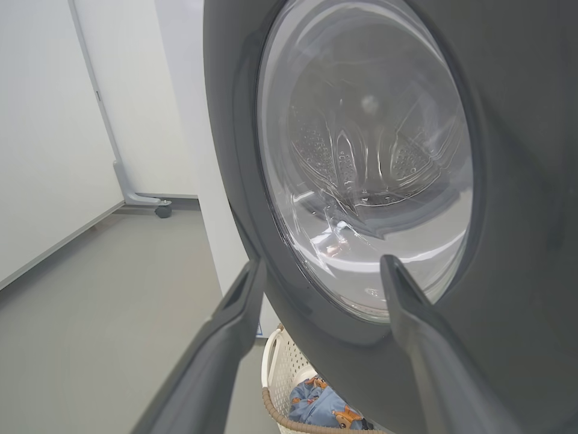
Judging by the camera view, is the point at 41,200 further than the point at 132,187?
No

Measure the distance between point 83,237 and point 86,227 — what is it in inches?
1.37

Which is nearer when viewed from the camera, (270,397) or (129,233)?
(270,397)

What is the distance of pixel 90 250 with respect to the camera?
1.015 meters

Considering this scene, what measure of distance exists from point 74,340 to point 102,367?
123mm

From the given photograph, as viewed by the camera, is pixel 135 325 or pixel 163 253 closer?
pixel 135 325

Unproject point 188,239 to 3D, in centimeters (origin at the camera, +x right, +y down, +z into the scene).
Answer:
(-34.0, 7.6, 104.8)

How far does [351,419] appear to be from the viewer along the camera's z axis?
0.424m

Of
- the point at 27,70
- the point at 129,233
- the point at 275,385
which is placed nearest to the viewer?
the point at 275,385

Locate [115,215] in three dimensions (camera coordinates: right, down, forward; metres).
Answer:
(-0.674, -0.005, 1.225)

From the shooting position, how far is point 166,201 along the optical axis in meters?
1.240

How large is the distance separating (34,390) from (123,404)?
0.191 meters

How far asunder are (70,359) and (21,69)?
2.520ft

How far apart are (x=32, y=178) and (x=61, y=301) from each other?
377 mm

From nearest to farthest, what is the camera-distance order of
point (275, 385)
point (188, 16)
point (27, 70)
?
point (188, 16) → point (275, 385) → point (27, 70)

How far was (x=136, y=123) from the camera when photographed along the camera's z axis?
1101 millimetres

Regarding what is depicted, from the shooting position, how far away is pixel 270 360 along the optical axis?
470 millimetres

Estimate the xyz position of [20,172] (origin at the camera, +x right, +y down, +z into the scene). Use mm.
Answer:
(-745, -124, 875)

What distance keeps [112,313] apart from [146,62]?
0.760 meters

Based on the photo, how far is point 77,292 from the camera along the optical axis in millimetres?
829

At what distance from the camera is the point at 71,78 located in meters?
0.978

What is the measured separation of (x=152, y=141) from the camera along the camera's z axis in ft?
3.691

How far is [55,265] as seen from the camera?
0.945m
